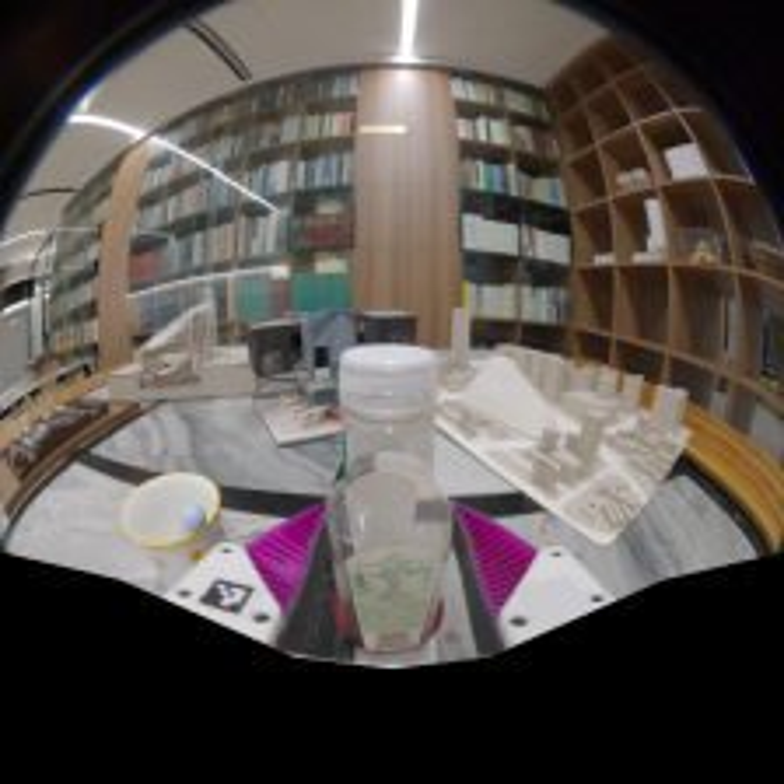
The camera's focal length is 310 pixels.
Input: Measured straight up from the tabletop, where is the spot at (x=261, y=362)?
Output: 11.7 centimetres
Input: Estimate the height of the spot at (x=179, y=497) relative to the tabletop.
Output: 7.1 centimetres
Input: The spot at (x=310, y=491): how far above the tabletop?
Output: 0.0 centimetres
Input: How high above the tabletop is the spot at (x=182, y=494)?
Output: 7.3 centimetres
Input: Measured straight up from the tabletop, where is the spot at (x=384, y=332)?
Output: 17.3 centimetres
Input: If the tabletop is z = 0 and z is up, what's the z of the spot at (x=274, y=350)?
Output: 13.9 centimetres
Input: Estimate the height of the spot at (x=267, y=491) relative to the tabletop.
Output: 0.0 centimetres
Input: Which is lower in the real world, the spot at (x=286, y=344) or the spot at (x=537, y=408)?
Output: The spot at (x=537, y=408)
